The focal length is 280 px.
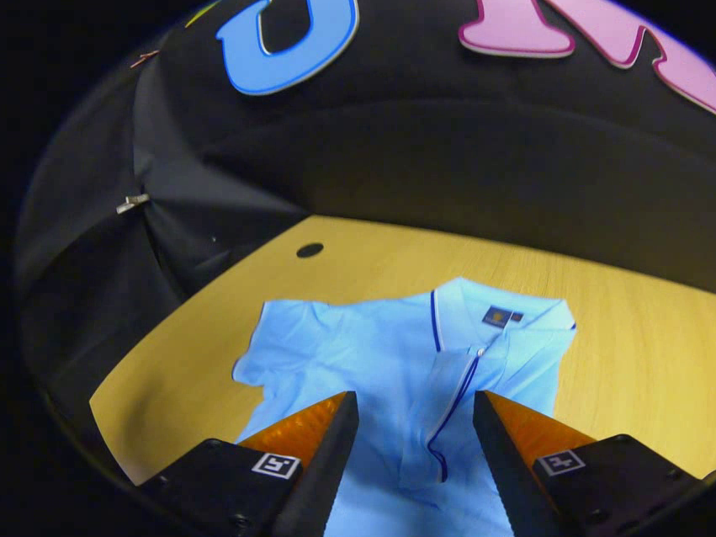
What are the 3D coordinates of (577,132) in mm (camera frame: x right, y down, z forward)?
(224, -177, 184)

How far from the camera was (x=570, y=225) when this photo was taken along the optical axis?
0.930 ft

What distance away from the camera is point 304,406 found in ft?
0.72

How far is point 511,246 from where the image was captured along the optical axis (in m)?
0.38

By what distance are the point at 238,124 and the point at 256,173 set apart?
0.14 metres

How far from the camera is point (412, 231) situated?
0.48 meters

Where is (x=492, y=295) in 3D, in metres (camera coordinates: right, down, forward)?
(0.163, 0.037, 0.298)

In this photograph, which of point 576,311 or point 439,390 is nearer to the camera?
point 439,390

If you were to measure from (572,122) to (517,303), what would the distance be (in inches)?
10.01

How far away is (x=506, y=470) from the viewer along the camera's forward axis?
0.07m

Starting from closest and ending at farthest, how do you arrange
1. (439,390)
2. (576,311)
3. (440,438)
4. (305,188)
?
(440,438)
(439,390)
(576,311)
(305,188)

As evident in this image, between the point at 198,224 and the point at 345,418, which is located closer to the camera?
the point at 345,418

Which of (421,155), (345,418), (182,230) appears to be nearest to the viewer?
(345,418)

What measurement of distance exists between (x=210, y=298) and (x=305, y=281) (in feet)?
0.62

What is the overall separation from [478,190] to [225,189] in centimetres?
58.3

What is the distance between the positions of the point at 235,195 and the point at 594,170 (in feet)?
2.35

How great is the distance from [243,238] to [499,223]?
2.115ft

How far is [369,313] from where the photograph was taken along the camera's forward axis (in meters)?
0.32

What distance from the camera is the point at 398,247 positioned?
44.6 centimetres

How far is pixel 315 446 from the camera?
86mm

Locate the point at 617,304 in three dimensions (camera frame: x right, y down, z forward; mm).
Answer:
(327, 49, 223)

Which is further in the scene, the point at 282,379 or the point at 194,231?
the point at 194,231

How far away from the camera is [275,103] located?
0.36 metres
